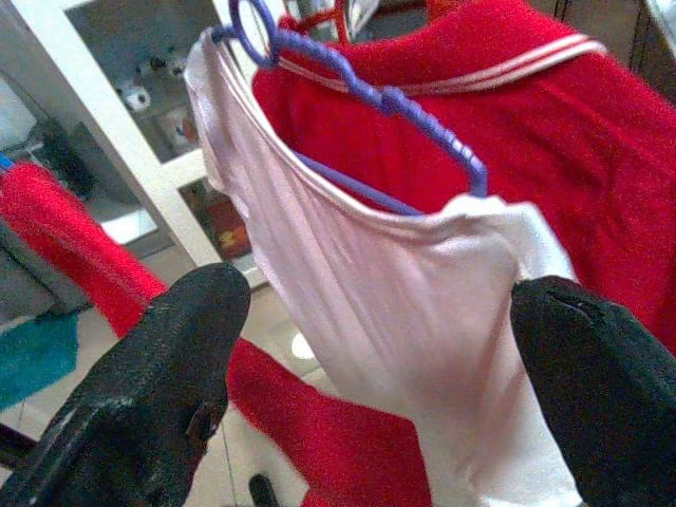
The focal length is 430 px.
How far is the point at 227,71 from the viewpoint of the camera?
26.6 centimetres

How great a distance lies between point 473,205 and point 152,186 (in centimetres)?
89.9

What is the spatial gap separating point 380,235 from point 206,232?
39.24 inches

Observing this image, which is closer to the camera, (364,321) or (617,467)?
(617,467)

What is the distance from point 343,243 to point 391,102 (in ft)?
0.336

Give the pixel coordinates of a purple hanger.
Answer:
(360,90)

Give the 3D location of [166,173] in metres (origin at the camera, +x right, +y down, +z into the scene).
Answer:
(-0.384, -0.183, 0.920)

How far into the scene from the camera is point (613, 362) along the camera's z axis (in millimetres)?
67

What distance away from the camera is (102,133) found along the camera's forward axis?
0.852 metres

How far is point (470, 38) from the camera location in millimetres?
197

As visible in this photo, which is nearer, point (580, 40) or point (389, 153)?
point (580, 40)

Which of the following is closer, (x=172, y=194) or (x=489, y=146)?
(x=489, y=146)

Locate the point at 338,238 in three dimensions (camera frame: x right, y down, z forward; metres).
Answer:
(-0.002, -0.012, 0.261)

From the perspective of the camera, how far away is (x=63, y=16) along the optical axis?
0.703 m

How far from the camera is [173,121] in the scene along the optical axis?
0.931 meters

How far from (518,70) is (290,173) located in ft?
0.465

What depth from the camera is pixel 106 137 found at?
84.0 cm

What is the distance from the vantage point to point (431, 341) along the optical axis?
0.239m
